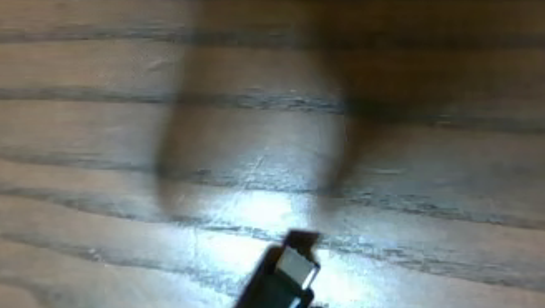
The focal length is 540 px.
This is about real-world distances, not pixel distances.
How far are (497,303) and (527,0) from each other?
0.193 ft

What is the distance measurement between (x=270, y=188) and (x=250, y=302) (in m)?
0.028

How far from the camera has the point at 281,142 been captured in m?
0.104

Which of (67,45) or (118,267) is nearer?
(67,45)

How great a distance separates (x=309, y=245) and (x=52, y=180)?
0.188ft

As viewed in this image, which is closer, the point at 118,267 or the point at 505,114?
the point at 505,114

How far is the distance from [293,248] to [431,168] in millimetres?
31

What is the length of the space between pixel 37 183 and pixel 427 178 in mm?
81

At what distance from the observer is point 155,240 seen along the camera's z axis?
0.117m

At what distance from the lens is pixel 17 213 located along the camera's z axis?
0.118 m

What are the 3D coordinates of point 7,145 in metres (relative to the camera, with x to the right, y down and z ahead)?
(-0.058, -0.002, 0.110)

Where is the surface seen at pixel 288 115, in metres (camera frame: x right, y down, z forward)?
(0.002, -0.007, 0.102)

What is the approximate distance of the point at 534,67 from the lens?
0.095 metres

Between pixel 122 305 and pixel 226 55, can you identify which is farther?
pixel 122 305

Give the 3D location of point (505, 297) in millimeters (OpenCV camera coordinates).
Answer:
(45, 28, 114)

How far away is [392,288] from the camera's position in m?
0.116

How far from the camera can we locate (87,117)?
0.346ft

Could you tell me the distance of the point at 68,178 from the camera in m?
0.112

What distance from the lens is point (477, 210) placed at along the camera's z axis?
107 millimetres

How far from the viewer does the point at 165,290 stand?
0.404ft
